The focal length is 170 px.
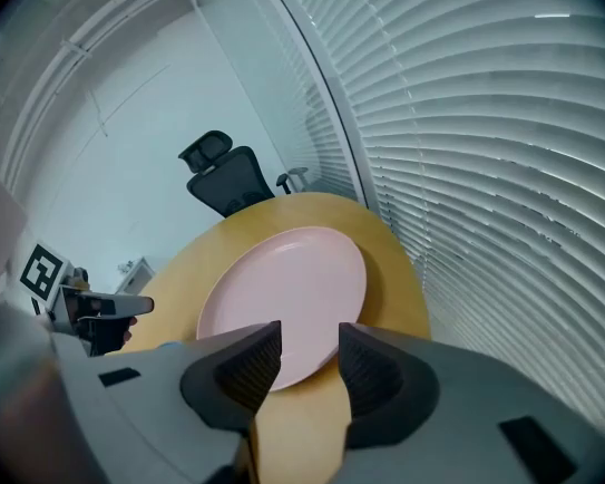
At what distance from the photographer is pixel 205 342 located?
65 millimetres

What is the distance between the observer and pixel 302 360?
152 millimetres

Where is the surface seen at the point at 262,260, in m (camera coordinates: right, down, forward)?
(-0.074, 0.034, 0.306)

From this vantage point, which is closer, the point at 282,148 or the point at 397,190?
the point at 397,190

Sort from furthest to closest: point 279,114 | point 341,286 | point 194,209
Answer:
point 194,209
point 279,114
point 341,286

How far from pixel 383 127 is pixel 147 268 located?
2.518 m

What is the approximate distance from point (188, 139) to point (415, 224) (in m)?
1.760

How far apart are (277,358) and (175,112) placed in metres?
1.926

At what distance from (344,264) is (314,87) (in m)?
0.449

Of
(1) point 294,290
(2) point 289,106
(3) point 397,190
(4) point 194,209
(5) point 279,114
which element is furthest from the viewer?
(4) point 194,209

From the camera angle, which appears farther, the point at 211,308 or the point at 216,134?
the point at 216,134

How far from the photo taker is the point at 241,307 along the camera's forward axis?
25.6 cm

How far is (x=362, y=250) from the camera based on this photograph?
0.240 meters

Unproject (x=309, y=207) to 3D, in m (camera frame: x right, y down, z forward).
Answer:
(0.018, -0.089, 0.435)

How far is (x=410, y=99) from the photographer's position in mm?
165

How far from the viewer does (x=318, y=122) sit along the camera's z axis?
45.0 centimetres

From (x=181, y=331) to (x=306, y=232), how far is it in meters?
0.311

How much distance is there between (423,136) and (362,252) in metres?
0.194

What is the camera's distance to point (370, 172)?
36.1 cm

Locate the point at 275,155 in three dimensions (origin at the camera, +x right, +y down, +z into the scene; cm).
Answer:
(-22.9, -73.5, 132.8)

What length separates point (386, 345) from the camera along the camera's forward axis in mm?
64

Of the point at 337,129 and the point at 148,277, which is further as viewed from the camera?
the point at 148,277

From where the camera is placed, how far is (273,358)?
0.090m
